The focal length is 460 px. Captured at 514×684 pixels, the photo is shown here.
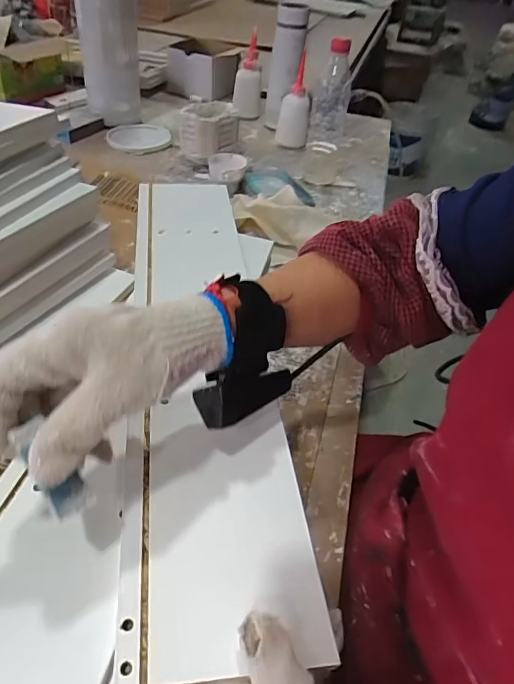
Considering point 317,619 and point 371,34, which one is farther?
point 371,34

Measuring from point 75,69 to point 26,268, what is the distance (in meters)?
0.869

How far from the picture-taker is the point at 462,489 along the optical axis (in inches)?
8.01

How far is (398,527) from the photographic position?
0.327 m

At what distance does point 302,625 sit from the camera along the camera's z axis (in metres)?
0.263

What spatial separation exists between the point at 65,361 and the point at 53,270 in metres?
0.302

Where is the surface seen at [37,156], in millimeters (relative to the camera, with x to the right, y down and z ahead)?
(-229, -193, 463)

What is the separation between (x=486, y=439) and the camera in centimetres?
19.5

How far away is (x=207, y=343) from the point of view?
265 mm

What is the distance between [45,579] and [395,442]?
411 mm

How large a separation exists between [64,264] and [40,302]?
0.163ft

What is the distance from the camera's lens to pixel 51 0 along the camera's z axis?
1378 millimetres

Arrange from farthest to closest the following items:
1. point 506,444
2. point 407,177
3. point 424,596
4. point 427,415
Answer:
point 407,177
point 427,415
point 424,596
point 506,444

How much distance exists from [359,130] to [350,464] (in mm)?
881

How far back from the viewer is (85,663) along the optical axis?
249 mm

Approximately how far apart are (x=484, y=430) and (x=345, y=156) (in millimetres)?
824

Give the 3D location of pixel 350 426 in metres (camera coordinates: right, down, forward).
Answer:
(0.092, 0.085, 0.464)

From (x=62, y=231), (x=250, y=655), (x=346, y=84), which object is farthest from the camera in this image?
(x=346, y=84)

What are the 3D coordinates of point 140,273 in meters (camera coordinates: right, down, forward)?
(-0.144, -0.084, 0.558)

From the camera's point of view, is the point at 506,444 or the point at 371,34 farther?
the point at 371,34

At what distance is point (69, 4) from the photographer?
1.388 m

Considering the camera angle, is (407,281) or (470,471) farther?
(407,281)

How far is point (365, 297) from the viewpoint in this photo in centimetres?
33.3
